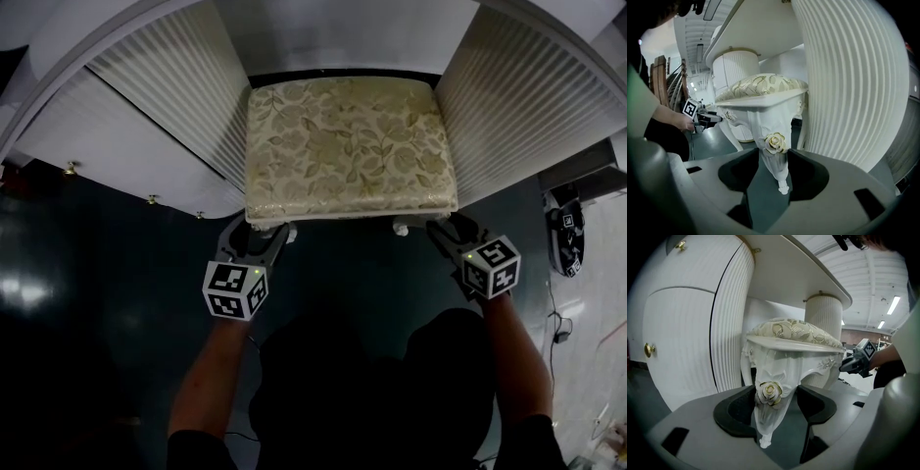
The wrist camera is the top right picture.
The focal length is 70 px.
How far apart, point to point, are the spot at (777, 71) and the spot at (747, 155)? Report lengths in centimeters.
Around 72.0 cm.

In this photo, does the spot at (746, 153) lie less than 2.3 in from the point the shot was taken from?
Nope.

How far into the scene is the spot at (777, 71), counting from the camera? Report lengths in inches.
Around 23.9 in.

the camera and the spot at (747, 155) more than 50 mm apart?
Yep.

